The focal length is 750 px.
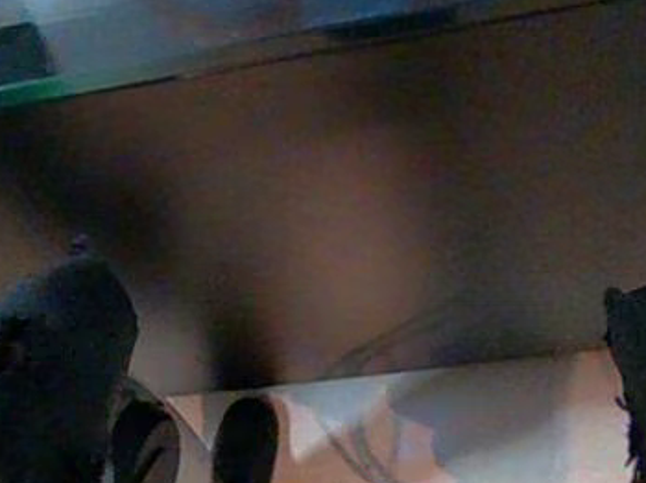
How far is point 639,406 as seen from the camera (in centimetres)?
9.3

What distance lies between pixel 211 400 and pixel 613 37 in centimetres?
62.3

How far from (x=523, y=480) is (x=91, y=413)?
0.66m

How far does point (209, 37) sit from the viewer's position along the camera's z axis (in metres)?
0.28

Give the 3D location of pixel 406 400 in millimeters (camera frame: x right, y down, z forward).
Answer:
(82, 157, 737)

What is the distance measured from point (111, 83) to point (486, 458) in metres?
0.54

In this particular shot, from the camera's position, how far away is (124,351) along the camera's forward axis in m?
0.10

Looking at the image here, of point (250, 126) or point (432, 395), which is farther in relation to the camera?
point (432, 395)

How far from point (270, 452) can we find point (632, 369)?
2.274 ft

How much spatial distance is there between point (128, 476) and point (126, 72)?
23.6 centimetres

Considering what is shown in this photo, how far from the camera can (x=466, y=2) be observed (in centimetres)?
26.6

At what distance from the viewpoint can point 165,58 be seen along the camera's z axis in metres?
0.28

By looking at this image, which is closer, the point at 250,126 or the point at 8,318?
the point at 8,318

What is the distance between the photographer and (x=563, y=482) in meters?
0.67

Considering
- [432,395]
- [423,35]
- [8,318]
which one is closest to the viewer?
[8,318]

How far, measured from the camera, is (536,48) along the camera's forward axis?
29.3cm

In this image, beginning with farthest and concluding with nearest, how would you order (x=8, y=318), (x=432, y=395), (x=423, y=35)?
(x=432, y=395)
(x=423, y=35)
(x=8, y=318)

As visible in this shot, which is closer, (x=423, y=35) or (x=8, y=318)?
(x=8, y=318)

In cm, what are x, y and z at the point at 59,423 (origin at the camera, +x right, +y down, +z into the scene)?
(-2.7, 1.9, 7.7)

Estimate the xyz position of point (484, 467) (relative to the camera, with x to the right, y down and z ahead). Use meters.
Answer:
(0.149, 0.210, 0.695)

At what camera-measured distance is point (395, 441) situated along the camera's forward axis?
0.73 m

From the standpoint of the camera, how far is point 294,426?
0.76 metres

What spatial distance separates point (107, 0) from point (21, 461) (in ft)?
0.88
